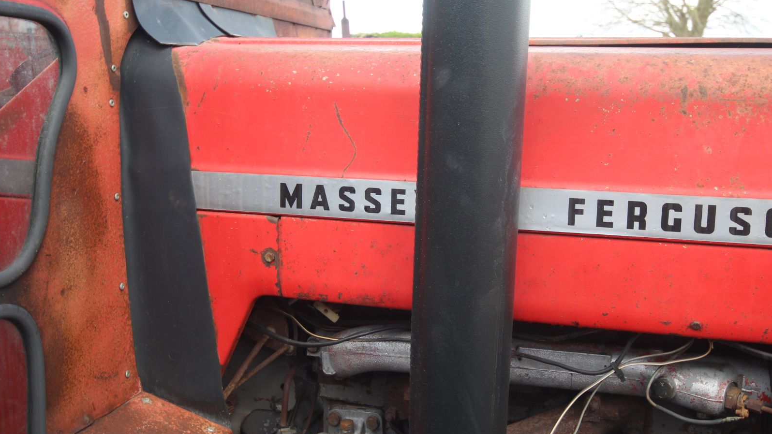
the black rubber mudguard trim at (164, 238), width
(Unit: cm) approx. 9.1 cm
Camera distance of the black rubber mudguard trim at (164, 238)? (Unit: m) approx. 1.225 m
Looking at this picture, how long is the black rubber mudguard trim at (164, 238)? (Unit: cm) approx. 46.0 cm
